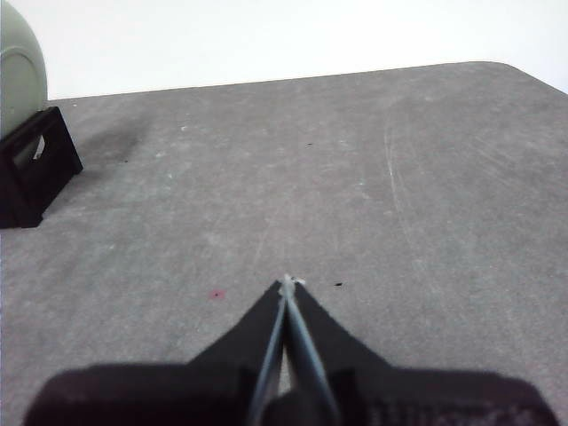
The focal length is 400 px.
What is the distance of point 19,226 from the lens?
0.383 m

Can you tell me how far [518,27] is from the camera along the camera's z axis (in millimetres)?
692

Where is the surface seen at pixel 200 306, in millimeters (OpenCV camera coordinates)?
(-65, 68, 285)

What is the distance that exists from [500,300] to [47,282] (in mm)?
335

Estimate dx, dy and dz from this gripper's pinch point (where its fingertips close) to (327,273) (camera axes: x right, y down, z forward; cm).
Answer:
(2.7, 2.1, 16.9)

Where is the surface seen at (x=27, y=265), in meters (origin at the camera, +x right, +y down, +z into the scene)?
(-0.219, 0.045, 0.334)

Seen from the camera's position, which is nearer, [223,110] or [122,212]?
[122,212]

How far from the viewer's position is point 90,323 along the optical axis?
0.278 m

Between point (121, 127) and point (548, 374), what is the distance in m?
0.575

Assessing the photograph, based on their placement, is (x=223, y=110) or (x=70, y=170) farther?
(x=223, y=110)

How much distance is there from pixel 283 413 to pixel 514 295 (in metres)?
0.217

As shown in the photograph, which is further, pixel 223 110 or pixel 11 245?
pixel 223 110

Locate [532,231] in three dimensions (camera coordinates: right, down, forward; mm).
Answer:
(196, 16, 326)

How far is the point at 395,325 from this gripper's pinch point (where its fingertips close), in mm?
150

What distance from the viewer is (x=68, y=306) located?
0.292 meters

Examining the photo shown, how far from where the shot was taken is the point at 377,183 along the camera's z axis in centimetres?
40.6

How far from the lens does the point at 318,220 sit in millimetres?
361

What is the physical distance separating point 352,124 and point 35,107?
14.53 inches

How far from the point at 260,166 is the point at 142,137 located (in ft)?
0.655

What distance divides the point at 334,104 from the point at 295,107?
58 mm

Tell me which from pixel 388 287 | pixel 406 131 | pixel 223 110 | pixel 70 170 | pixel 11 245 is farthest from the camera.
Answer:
pixel 223 110

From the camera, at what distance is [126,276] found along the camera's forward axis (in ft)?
1.035

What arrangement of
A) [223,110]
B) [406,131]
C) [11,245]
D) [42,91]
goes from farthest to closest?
[223,110], [406,131], [42,91], [11,245]

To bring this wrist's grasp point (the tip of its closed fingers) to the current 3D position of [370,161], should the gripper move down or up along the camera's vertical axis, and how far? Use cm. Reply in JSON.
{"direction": "up", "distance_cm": 8.2}

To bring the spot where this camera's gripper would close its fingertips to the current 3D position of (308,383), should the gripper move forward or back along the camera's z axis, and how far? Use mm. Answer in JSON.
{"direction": "back", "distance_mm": 44}

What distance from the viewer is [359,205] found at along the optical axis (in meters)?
0.376

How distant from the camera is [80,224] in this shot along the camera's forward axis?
1.256 ft
